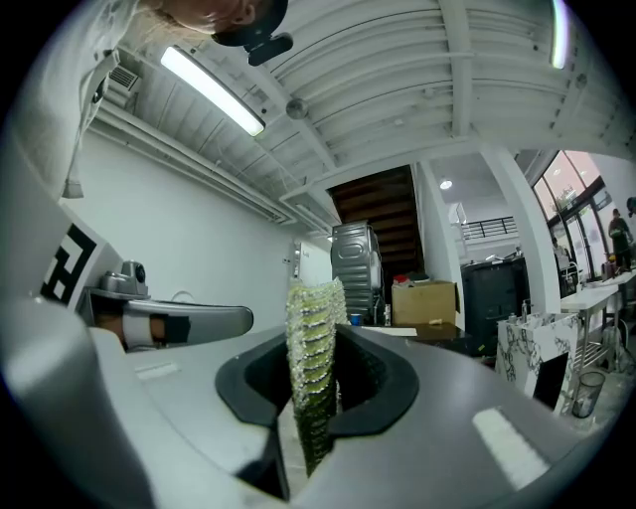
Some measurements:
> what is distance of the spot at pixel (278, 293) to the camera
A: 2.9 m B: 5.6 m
A: 2.9 m
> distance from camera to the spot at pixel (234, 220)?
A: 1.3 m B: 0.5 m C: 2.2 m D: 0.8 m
C: 2.2 m
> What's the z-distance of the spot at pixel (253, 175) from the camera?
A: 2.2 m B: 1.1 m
A: 2.2 m
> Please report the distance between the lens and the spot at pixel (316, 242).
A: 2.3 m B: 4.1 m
B: 4.1 m
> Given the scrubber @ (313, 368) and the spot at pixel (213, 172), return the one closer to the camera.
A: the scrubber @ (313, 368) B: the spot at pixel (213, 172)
A: the scrubber @ (313, 368)
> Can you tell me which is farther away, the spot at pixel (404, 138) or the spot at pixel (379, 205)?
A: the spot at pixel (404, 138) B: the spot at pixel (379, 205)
B: the spot at pixel (379, 205)
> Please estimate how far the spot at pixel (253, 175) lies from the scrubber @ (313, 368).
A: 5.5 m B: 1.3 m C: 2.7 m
C: 2.7 m
